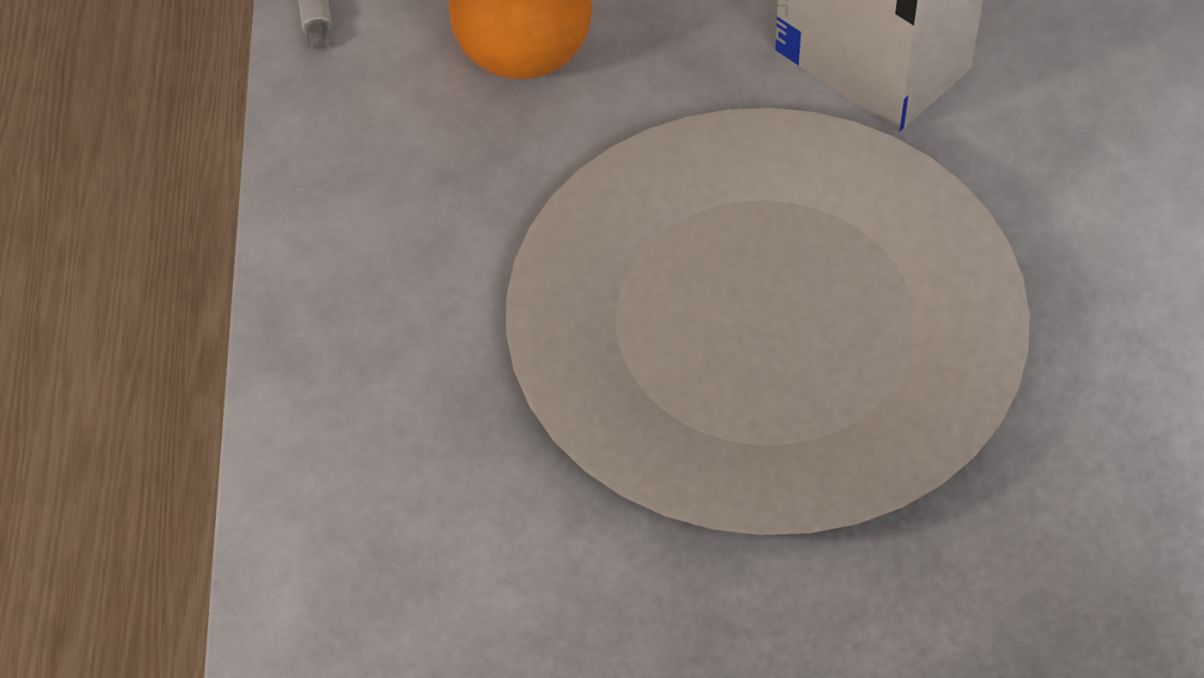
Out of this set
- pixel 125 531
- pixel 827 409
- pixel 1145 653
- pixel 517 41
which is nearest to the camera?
pixel 1145 653

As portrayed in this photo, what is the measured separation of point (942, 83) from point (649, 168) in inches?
6.84

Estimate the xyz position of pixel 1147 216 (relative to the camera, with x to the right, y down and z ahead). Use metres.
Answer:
(0.293, -0.066, 1.062)

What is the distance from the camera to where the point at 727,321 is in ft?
3.370

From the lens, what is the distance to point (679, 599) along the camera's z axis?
0.941m

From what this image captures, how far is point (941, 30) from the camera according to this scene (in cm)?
106.0

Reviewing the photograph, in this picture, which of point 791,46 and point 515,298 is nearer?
point 515,298

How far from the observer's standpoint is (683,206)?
1069 millimetres

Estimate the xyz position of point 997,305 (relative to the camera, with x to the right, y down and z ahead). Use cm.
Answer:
(20.3, -1.7, 101.6)

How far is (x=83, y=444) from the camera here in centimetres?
177.0

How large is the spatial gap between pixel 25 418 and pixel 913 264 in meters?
1.020

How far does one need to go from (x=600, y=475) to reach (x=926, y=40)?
0.298 m

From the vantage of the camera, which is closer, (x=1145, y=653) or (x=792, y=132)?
(x=1145, y=653)

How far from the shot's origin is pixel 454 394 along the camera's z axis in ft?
3.319

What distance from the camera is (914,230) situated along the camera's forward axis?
3.444 feet

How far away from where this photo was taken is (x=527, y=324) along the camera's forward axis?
101.8 centimetres

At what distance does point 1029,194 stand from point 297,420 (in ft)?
1.347
